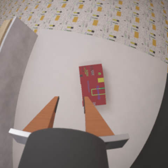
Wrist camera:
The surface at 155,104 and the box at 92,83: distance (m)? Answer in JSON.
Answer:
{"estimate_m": 0.354}
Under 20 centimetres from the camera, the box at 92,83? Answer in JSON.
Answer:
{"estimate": false}
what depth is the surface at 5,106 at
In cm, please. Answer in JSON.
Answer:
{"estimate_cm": 52.3}
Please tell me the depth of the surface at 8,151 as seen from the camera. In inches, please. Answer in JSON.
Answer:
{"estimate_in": 22.4}
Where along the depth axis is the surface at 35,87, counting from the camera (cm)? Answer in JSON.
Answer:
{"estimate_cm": 49.2}
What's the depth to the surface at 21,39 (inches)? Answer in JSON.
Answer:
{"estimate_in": 19.8}
